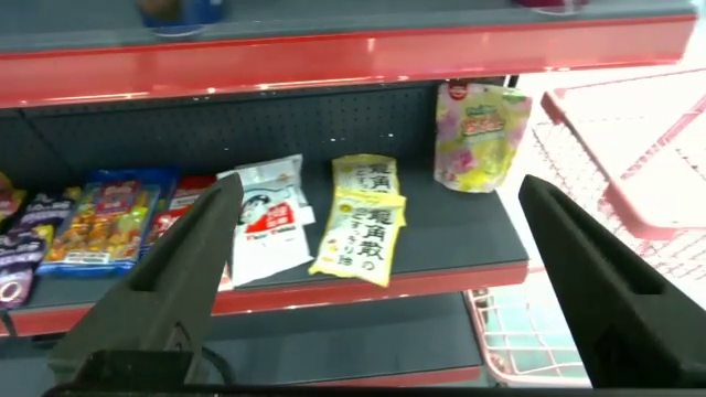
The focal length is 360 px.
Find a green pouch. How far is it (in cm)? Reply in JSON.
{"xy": [480, 132], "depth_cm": 66.9}
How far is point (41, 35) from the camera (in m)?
0.28
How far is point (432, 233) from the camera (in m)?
0.67
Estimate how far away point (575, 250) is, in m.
0.09
